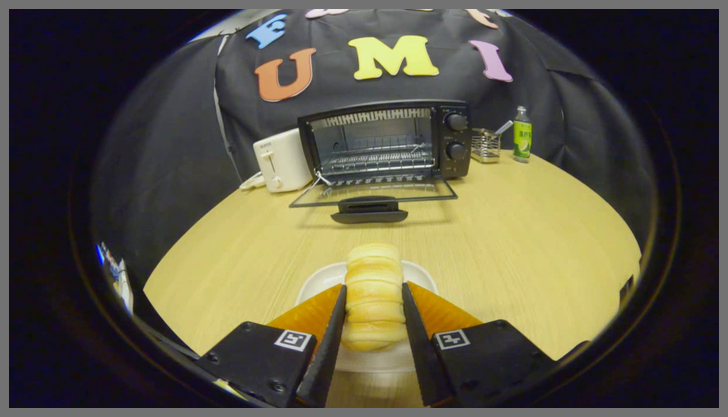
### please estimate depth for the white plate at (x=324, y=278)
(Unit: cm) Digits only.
19.5

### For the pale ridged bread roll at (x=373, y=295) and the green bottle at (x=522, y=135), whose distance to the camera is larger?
green bottle

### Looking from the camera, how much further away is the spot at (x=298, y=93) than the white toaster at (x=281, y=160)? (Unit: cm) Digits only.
23.5

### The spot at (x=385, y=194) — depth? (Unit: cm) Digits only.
36.5

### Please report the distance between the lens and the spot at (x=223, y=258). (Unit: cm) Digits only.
25.5

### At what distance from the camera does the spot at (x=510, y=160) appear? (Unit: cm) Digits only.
45.9

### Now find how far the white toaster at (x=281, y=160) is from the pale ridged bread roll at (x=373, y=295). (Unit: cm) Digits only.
39.0

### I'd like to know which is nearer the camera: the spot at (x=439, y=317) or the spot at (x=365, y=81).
spot at (x=439, y=317)

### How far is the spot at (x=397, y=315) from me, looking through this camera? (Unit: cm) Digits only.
10.4

